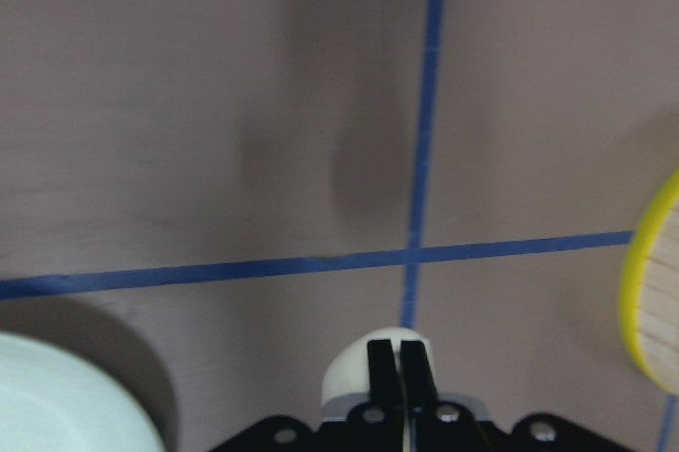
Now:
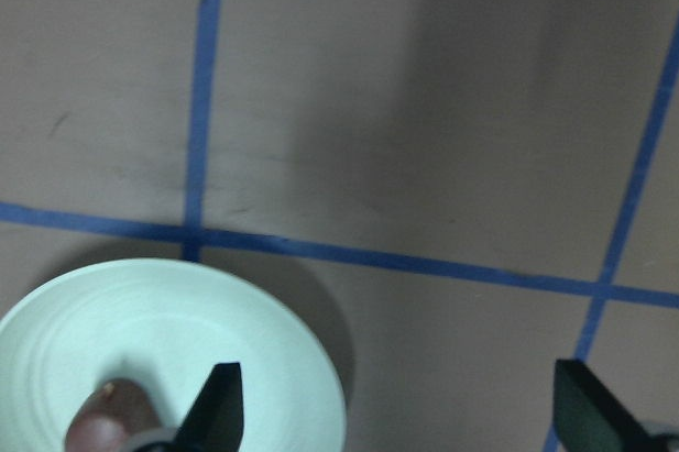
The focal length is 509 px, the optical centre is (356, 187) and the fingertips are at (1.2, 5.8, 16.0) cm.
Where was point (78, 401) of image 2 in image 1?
out of view
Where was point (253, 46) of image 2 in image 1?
out of view
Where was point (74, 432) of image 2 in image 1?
out of view
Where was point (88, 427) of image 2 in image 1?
out of view
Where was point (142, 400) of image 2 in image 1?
out of view
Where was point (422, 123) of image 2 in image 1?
[190, 125]
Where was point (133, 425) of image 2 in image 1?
out of view
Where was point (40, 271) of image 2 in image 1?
out of view
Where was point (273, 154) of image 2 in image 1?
[27, 187]
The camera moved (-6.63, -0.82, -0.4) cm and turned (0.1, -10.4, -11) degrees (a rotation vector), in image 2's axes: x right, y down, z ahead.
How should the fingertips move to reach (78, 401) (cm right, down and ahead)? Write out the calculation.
Match in image 1: out of view, so can't triangulate
Depth ≈ 29.8 cm
Right of the camera = (x - centre x) * depth / focal length = (78 - 356) * 29.8 / 509 = -16.3 cm
Down from the camera = (y - centre y) * depth / focal length = (401 - 187) * 29.8 / 509 = 12.5 cm
From the fingertips = (right, down, depth) - fingertips = (-16.3, 12.5, 29.8) - (1.2, 5.8, 16.0) = (-17.5, 6.7, 13.8) cm
Would closing now pinch that exact spot? no
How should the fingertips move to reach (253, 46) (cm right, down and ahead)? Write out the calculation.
Match in image 1: out of view, so can't triangulate
Depth ≈ 25.4 cm
Right of the camera = (x - centre x) * depth / focal length = (253 - 356) * 25.4 / 509 = -5.1 cm
Down from the camera = (y - centre y) * depth / focal length = (46 - 187) * 25.4 / 509 = -7.0 cm
From the fingertips = (right, down, depth) - fingertips = (-5.1, -7.0, 25.4) - (1.2, 5.8, 16.0) = (-6.3, -12.8, 9.4) cm
Would closing now pinch that exact spot? no
